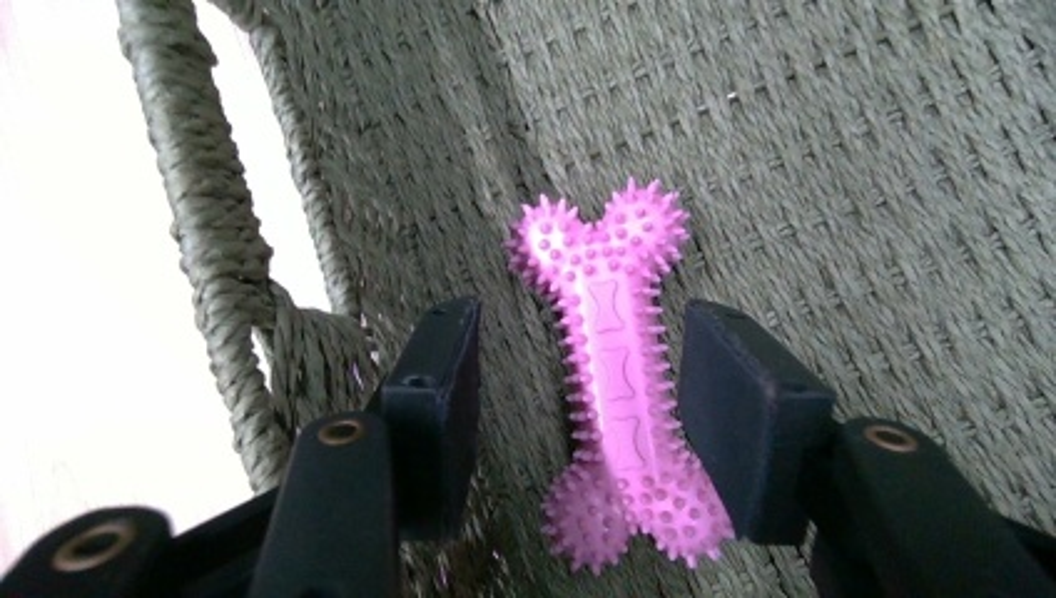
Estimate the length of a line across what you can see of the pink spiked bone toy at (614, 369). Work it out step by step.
True size ≈ 9.4 cm
Edge pixels: (594, 223), (638, 532)
Size in the image = sqrt((638 - 594)^2 + (532 - 223)^2) = 312 px
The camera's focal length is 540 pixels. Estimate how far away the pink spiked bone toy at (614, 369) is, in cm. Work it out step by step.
Depth = focal length * true size / size in the image = 540 * 9.4 / 312 = 16.3 cm
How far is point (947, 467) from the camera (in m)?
0.06
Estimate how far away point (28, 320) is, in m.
0.24
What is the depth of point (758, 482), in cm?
7.3
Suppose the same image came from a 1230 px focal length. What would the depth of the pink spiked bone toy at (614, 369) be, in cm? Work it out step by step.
Depth = focal length * true size / size in the image = 1230 * 9.4 / 312 = 37.1 cm
